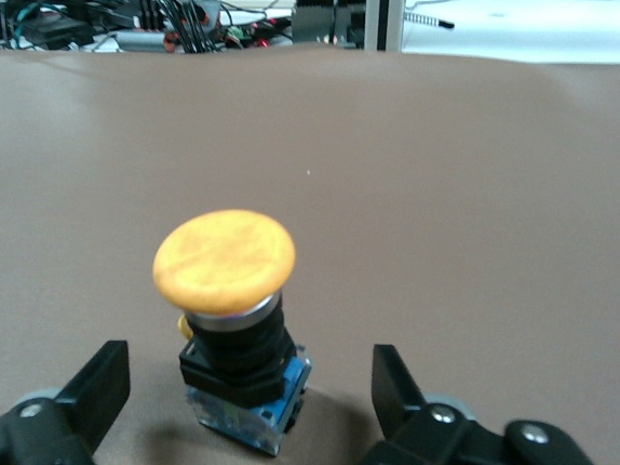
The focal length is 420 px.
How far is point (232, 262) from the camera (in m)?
0.104
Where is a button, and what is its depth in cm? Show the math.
Position in the image: (223, 261)
Endpoints: (153, 263), (294, 263)
Apparent span = 294 - 153 = 141 px
True span ≈ 3.6 cm
Distance from the camera = focal length * true span / apparent span = 420 * 3.6 / 141 = 10.7 cm
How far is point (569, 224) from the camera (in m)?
0.231
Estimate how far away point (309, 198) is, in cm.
27.1
